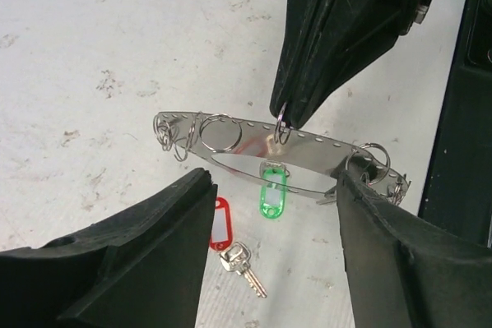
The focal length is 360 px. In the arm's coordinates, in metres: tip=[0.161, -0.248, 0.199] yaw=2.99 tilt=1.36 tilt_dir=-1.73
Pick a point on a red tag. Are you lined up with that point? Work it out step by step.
Red tag: at (220, 239)
Where the gripper would land if lowered straight down: (273, 249)
Error right in the picture ≈ -0.047 m
Error up in the picture ≈ 0.008 m
Picture right, in the arm's axes = (cos(yaw), sin(yaw)) = (cos(2.99), sin(2.99)) = (-0.989, 0.151)
Picture up, in the arm's axes = (-sin(yaw), cos(yaw)) = (-0.151, -0.989)
Move = error right * picture right + error up * picture up = -0.047 * (-0.989, 0.151) + 0.008 * (-0.151, -0.989) = (0.045, -0.015) m
Goal = tip + move = (0.161, -0.248) + (0.045, -0.015) = (0.206, -0.263) m
Length of the move = sqrt(0.045^2 + (-0.015)^2) = 0.047 m
Lined up (within 0.02 m)? 0.047 >= 0.02, so no
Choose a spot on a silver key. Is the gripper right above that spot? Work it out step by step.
Silver key: at (234, 257)
Where the gripper would land if lowered straight down: (273, 249)
Error right in the picture ≈ -0.033 m
Error up in the picture ≈ -0.007 m
Picture right, in the arm's axes = (cos(yaw), sin(yaw)) = (cos(2.99), sin(2.99)) = (-0.989, 0.151)
Picture up, in the arm's axes = (-sin(yaw), cos(yaw)) = (-0.151, -0.989)
Move = error right * picture right + error up * picture up = -0.033 * (-0.989, 0.151) + (-0.007) * (-0.151, -0.989) = (0.034, 0.002) m
Goal = tip + move = (0.161, -0.248) + (0.034, 0.002) = (0.195, -0.246) m
Length of the move = sqrt(0.034^2 + 0.002^2) = 0.034 m
Lined up (within 0.02 m)? 0.034 >= 0.02, so no
